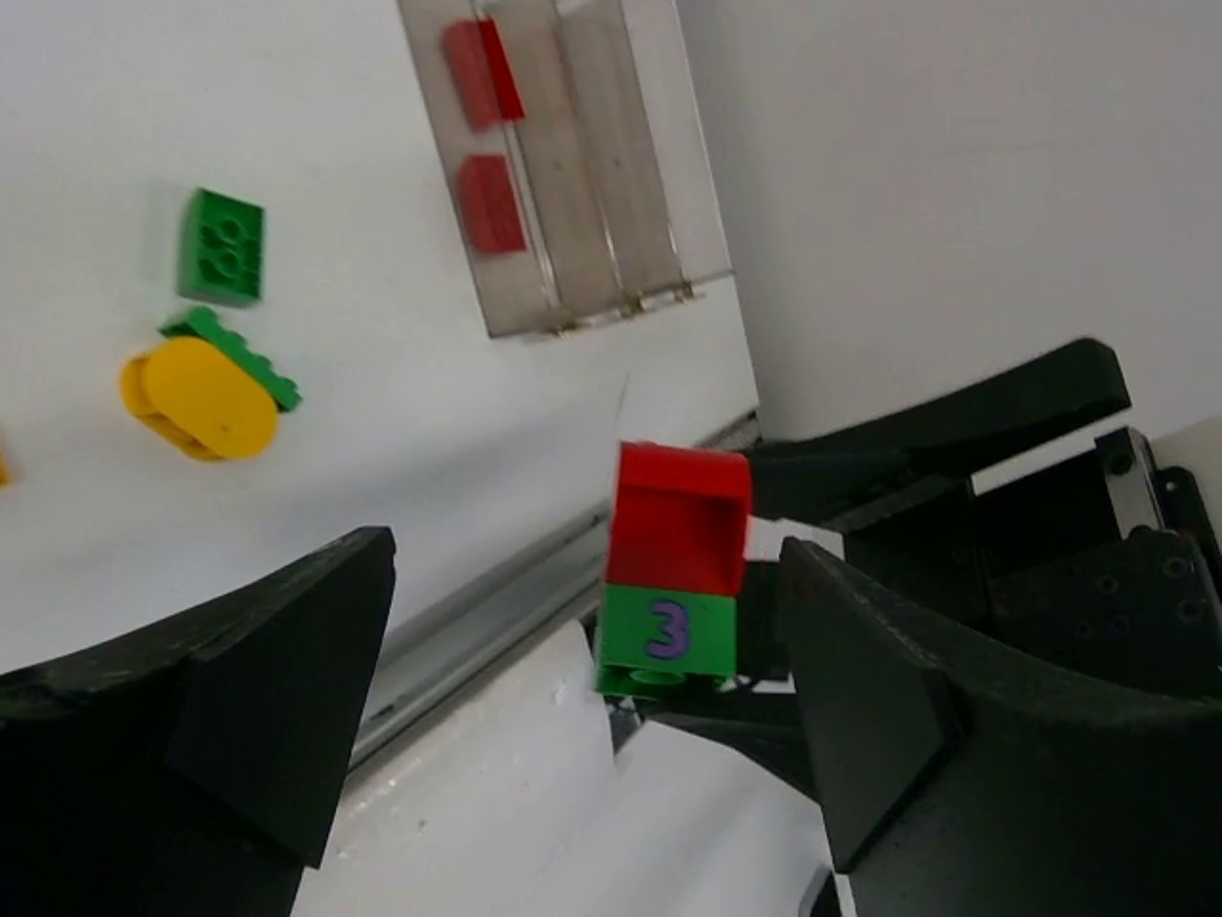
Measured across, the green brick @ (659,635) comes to 1.3 inches.
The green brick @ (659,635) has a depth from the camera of 6.9 inches.
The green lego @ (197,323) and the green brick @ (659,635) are 10.6 inches apart.
